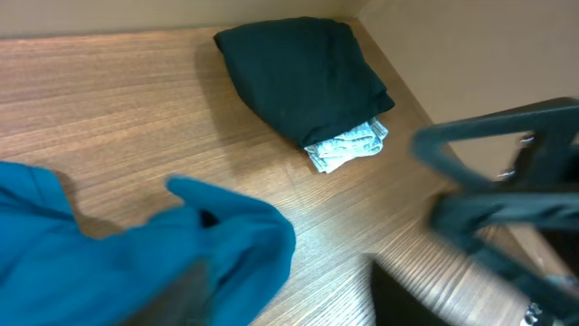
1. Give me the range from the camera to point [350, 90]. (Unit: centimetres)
~52.4 centimetres
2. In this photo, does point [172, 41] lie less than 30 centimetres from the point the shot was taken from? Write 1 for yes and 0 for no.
0
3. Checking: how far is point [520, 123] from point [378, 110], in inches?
~16.8 inches
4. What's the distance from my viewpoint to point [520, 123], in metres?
~0.141 metres
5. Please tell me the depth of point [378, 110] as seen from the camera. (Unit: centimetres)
~55.5 centimetres
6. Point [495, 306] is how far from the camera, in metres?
~0.569 metres
